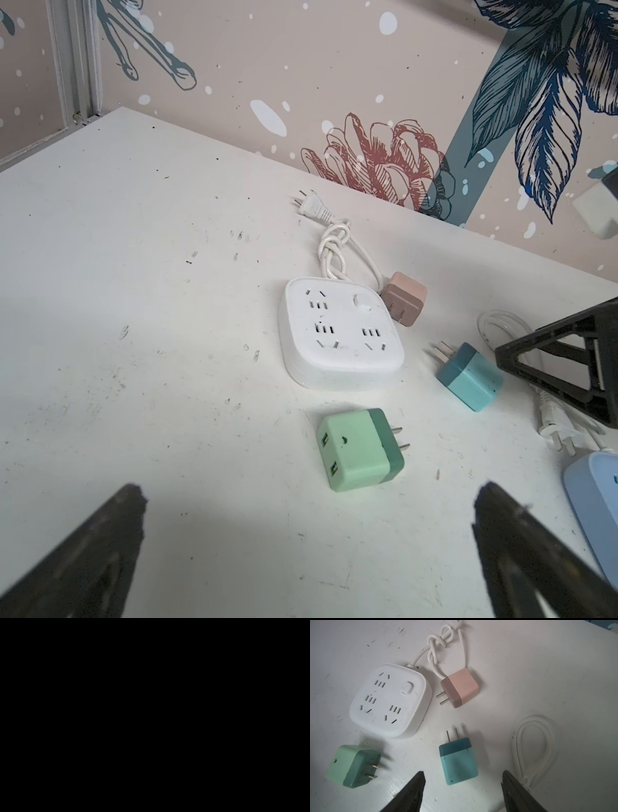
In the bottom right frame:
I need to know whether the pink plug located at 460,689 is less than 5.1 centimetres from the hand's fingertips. No
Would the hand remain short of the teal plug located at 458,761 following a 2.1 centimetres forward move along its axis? Yes
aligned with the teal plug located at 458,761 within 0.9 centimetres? No
